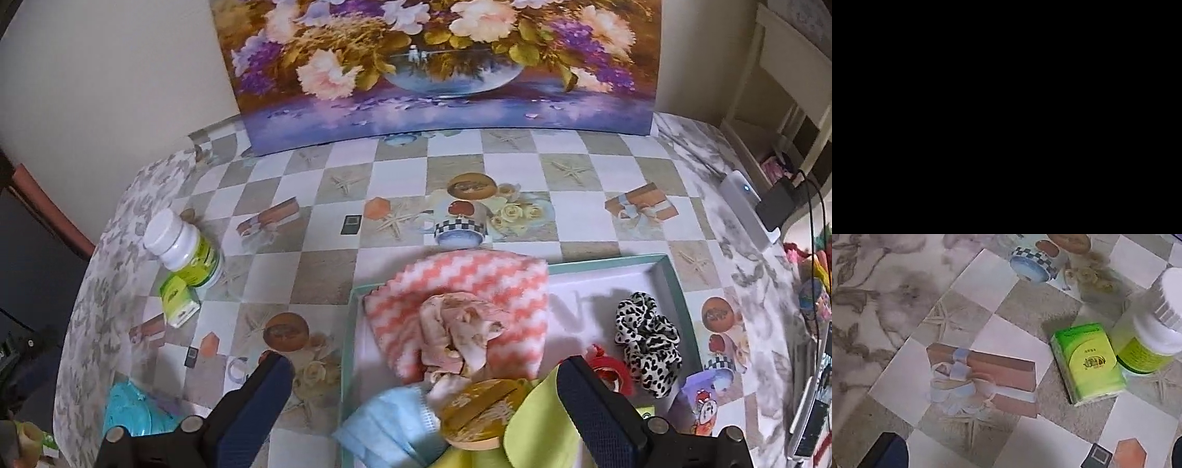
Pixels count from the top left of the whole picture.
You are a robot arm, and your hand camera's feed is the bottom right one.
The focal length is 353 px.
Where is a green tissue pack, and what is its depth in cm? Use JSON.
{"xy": [1088, 362], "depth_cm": 28.7}
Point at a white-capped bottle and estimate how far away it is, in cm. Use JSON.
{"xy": [1160, 331], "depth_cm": 25.2}
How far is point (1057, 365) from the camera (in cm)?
30.6
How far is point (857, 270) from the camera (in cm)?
30.7
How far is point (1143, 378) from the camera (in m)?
0.321
